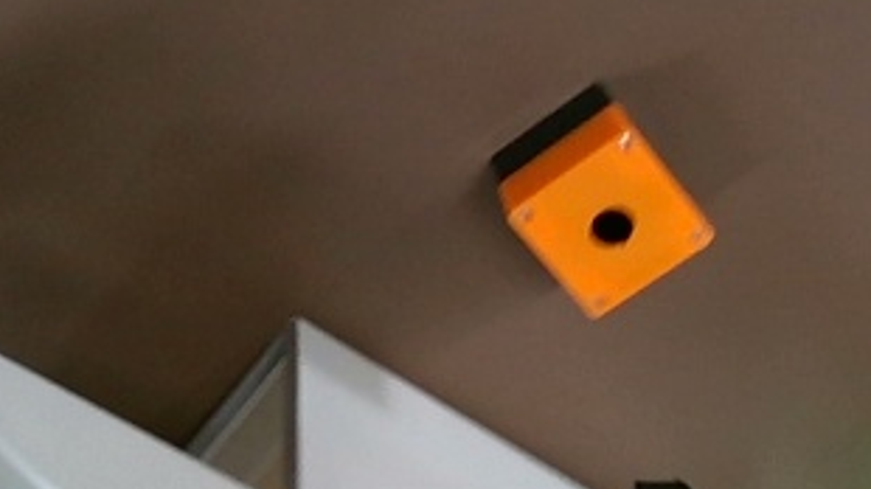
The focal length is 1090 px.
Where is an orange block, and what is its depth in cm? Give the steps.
Location: (588, 195)
Opposite edges: (538, 123), (651, 281)
Size in pixels = √((651 - 538)² + (281 - 123)²) = 194 px
Actual size ≈ 9.8 cm
Depth = focal length × actual size / size in pixels = 1090 × 9.8 / 194 = 55.1 cm
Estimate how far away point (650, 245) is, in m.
0.53
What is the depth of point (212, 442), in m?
0.62
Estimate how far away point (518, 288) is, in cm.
61.1
